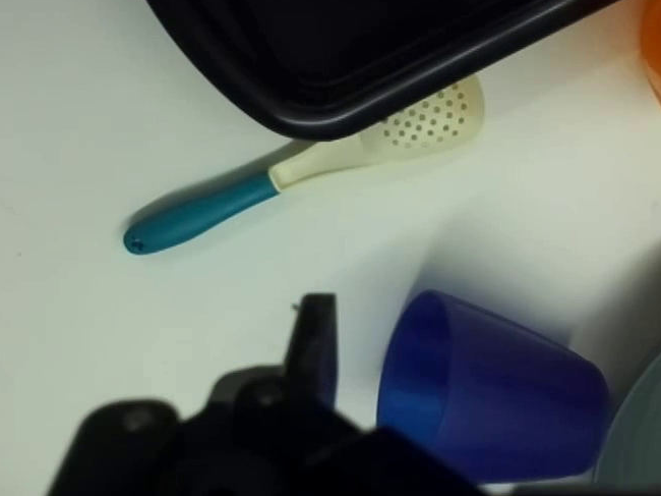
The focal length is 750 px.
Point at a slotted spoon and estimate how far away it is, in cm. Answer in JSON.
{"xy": [439, 121], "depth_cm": 29.4}
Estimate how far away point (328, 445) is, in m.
0.10
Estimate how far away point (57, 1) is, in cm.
29.0
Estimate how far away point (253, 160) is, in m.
0.31
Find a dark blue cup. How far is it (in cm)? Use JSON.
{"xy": [493, 396], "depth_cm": 27.8}
